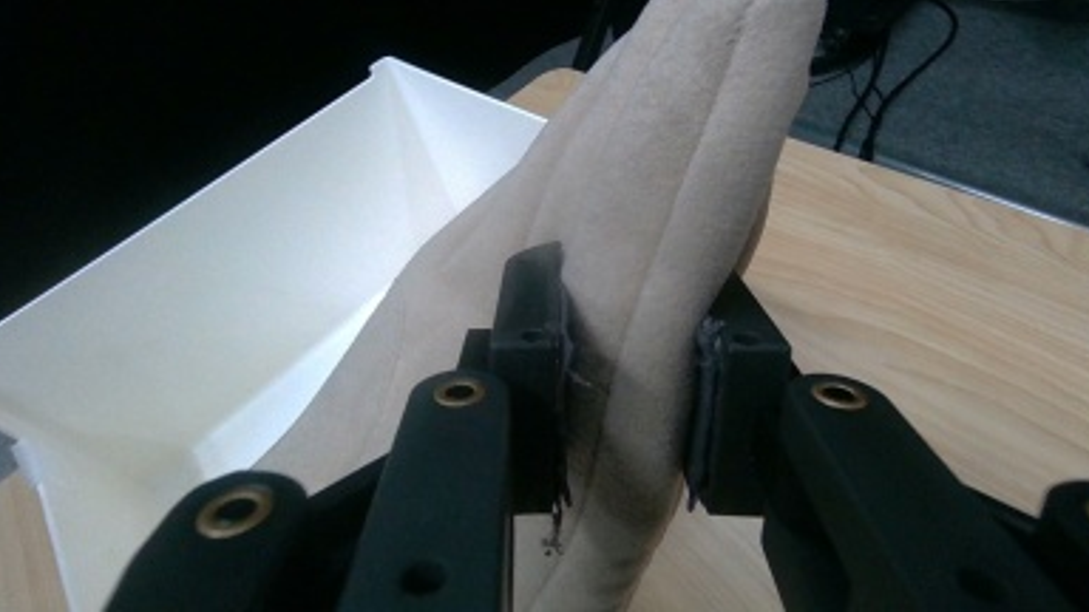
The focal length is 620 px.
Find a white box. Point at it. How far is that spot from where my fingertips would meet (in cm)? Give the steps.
Where the fingertips would meet: pixel (600, 307), depth ≈ 11.2 cm
White box: pixel (148, 375), depth ≈ 36.1 cm
Ahead = object depth - fingertip depth = 36.1 - 11.2 = 24.9 cm
Right of the fingertips ≈ -24.7 cm
Down from the fingertips ≈ 5.5 cm
Distance = √(ahead² + right² + down²) = √(24.9² + (-24.7)² + 5.5²) = 35.5 cm
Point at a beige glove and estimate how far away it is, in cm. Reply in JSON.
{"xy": [639, 185], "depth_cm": 8.3}
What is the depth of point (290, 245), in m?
0.388
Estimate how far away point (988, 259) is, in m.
0.353
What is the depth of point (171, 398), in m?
0.376
